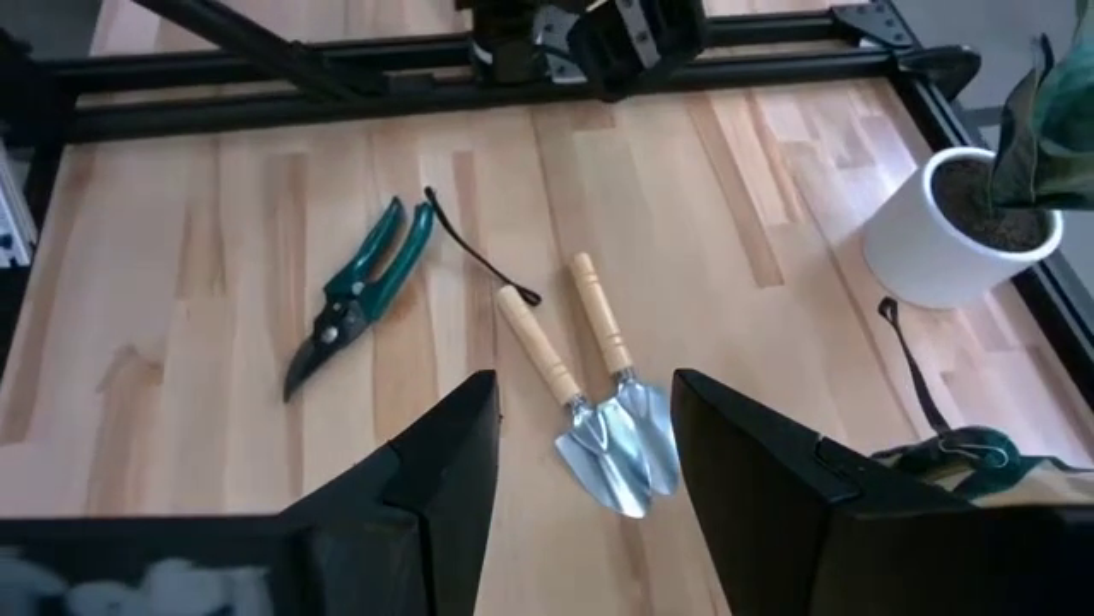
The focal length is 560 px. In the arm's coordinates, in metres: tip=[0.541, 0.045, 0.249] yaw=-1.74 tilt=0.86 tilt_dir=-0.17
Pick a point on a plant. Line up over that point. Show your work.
Plant: pixel (1043, 171)
Where the gripper would land: (561, 539)
Error right in the image ≈ 0.270 m
Error up in the image ≈ 0.179 m
Image right, in the arm's axes = (cos(yaw), sin(yaw)) = (cos(-1.74), sin(-1.74)) = (-0.168, -0.986)
Image up, in the arm's axes = (-sin(yaw), cos(yaw)) = (0.986, -0.168)
Move = error right * image right + error up * image up = 0.270 * (-0.168, -0.986) + 0.179 * (0.986, -0.168) = (0.131, -0.296) m
New position = tip + move = (0.541, 0.045) + (0.131, -0.296) = (0.672, -0.251) m
Distance to move = sqrt(0.131^2 + (-0.296)^2) = 0.324 m
Lined up before moving (within 0.02 m)? 0.324 >= 0.02, so no
